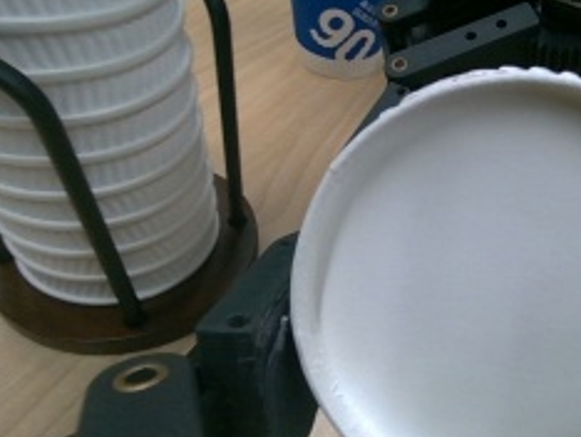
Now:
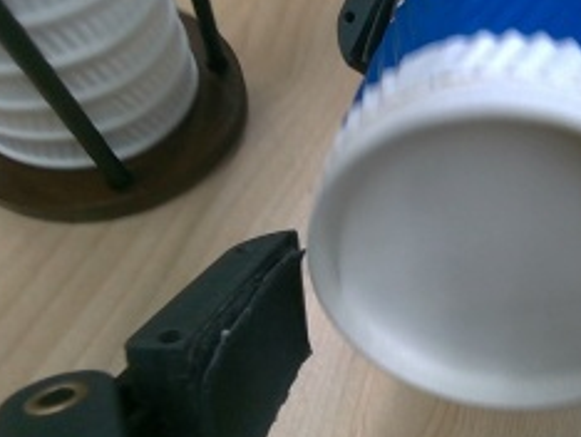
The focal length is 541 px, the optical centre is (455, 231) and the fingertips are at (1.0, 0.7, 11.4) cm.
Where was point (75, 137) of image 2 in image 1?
[107, 278]
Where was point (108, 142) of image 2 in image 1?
[133, 284]
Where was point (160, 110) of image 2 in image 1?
[183, 259]
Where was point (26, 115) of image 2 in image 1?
[70, 260]
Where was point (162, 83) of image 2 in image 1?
[190, 237]
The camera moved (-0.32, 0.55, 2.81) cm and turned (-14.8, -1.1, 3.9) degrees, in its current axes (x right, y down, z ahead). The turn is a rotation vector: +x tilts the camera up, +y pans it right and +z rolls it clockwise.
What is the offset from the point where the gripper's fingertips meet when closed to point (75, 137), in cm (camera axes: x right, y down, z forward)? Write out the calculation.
Match in image 1: (107, 278)
Lens distortion: small
With the camera's turn undone = (107, 278) rotated by (14.8, 1.1, -3.9) degrees = (119, 161)
Parallax in x = 119 - 75 = 44 px
Pixels from centre = 119 - 455 = -336 px
Depth = (focal length * move right - pixels from centre * move ahead) / parallax = (541 * (-0.32) - (-336) * 2.81) / 44 = (-173.12 - (-944.16)) / 44 = 771.04 / 44 = 17.5 cm
Right of the camera = (x - centre x) * depth / focal length = (75 - 455) * 17.5 / 541 = -12.3 cm
Down from the camera = (y - centre y) * depth / focal length = (137 - 231) * 17.5 / 541 = -3.0 cm
Offset = (right, down, depth) - fingertips = (-12.3, -3.0, 17.5) - (1.0, 0.7, 11.4) = (-13.3, -3.7, 6.1) cm
Between the fingers? no
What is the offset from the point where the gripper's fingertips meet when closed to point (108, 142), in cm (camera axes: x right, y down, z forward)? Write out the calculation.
Match in image 1: (133, 284)
Lens distortion: small
With the camera's turn undone = (133, 284) rotated by (14.8, 1.1, -3.9) degrees = (146, 165)
Parallax in x = 146 - 108 = 38 px
Pixels from centre = 146 - 455 = -309 px
Depth = (focal length * move right - pixels from centre * move ahead) / parallax = (541 * (-0.32) - (-309) * 2.81) / 38 = (-173.12 - (-868.29)) / 38 = 695.17 / 38 = 18.3 cm
Right of the camera ≈ -11.9 cm
Down from the camera ≈ -3.0 cm
Offset = (right, down, depth) - fingertips = (-11.9, -3.0, 18.3) - (1.0, 0.7, 11.4) = (-12.9, -3.7, 6.9) cm
Between the fingers? no
